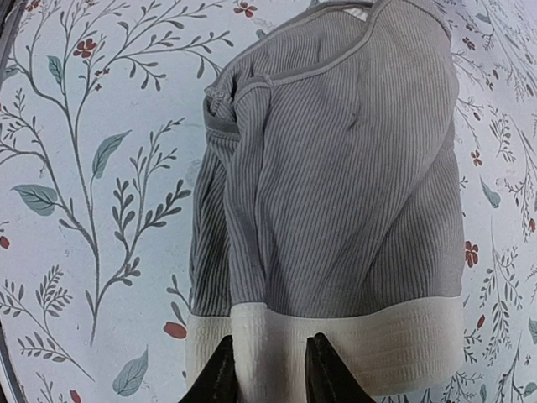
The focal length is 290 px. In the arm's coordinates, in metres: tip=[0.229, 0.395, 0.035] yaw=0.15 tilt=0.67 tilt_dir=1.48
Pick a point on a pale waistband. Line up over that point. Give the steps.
Pale waistband: pixel (403, 345)
Where the gripper would land: (273, 345)
Gap right in the picture ≈ 0.055 m
Gap up in the picture ≈ -0.008 m
Picture right, in the arm's axes = (cos(yaw), sin(yaw)) = (cos(0.15), sin(0.15)) = (0.989, 0.149)
Picture up, in the arm's axes = (-sin(yaw), cos(yaw)) = (-0.149, 0.989)
Move = gap right × picture right + gap up × picture up = 0.055 × (0.989, 0.149) + (-0.008) × (-0.149, 0.989) = (0.056, 0.000) m
New position = tip + move = (0.229, 0.395) + (0.056, 0.000) = (0.285, 0.395) m
Length of the move = √(0.056² + 0.000²) = 0.056 m
Lined up already (within 0.02 m)? 0.056 ≥ 0.02, so no
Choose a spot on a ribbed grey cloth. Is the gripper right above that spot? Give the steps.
Ribbed grey cloth: pixel (336, 185)
Where the gripper would land: (273, 345)
Gap right in the picture ≈ 0.032 m
Gap up in the picture ≈ 0.063 m
Picture right, in the arm's axes = (cos(yaw), sin(yaw)) = (cos(0.15), sin(0.15)) = (0.989, 0.149)
Picture up, in the arm's axes = (-sin(yaw), cos(yaw)) = (-0.149, 0.989)
Move = gap right × picture right + gap up × picture up = 0.032 × (0.989, 0.149) + 0.063 × (-0.149, 0.989) = (0.022, 0.067) m
New position = tip + move = (0.229, 0.395) + (0.022, 0.067) = (0.251, 0.462) m
Length of the move = √(0.022² + 0.067²) = 0.071 m
Lined up (within 0.02 m)? 0.071 ≥ 0.02, so no
